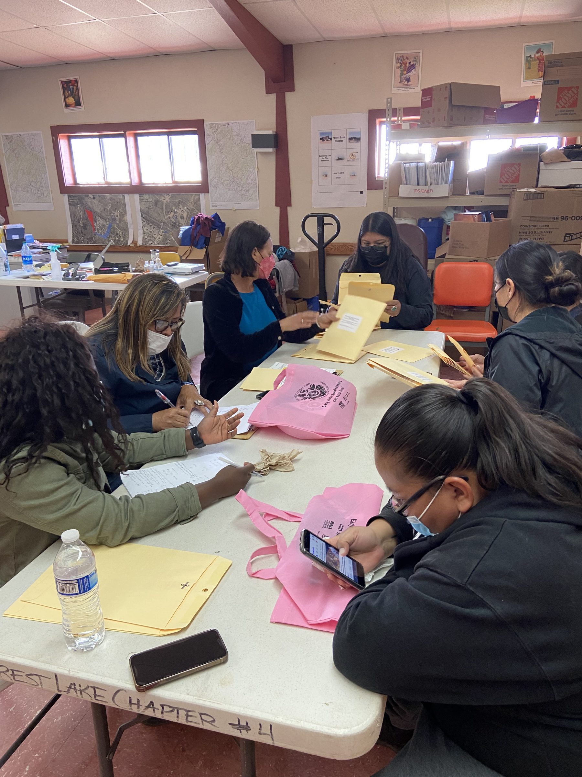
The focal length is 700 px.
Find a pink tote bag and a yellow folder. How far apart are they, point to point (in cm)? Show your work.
Pink tote bag: pixel (299, 569), depth ≈ 130.0 cm
Yellow folder: pixel (136, 589), depth ≈ 126.6 cm
Offset across the image ≈ 29.6 cm
Depth offset = 130.0 − 126.6 = 3.4 cm
Distance = √(offset across the image² + depth offset²) = √(29.6² + 3.4²) = 29.8 cm
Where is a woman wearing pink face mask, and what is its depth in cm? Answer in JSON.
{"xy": [247, 313], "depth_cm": 256.4}
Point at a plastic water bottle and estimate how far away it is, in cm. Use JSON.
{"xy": [78, 593], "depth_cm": 113.6}
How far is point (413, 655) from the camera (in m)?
1.04
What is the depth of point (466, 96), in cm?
392.2
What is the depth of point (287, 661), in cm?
113.7
